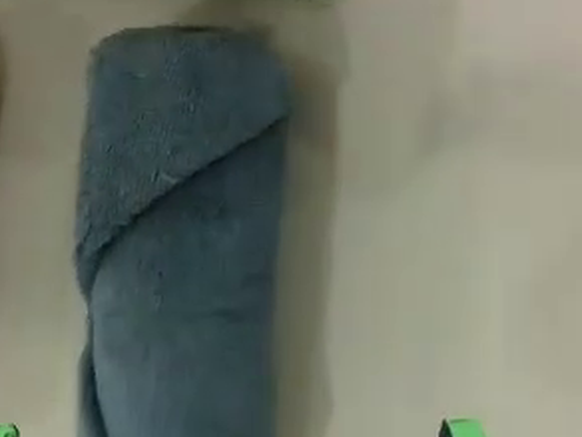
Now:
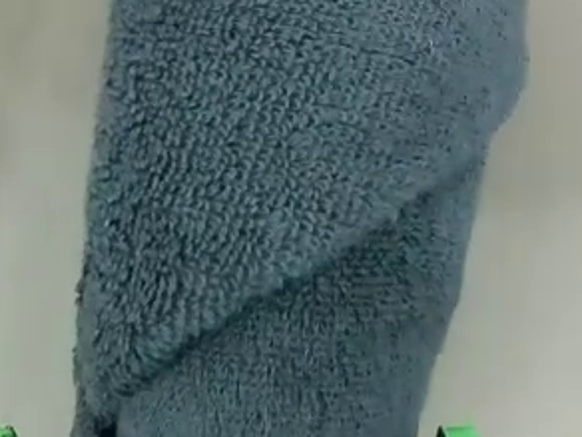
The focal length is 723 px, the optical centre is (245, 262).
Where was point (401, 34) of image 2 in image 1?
[174, 100]
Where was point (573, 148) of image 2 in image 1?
[389, 151]
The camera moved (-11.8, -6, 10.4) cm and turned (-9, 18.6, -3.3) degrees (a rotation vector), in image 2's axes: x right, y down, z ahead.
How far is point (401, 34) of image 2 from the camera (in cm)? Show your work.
Match in image 1: (174, 100)
Lens distortion: too large to triangulate
Depth ~ 10.7 cm
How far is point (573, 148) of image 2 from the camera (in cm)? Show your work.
Match in image 1: (389, 151)
Lens distortion: too large to triangulate
Depth ~ 17.8 cm
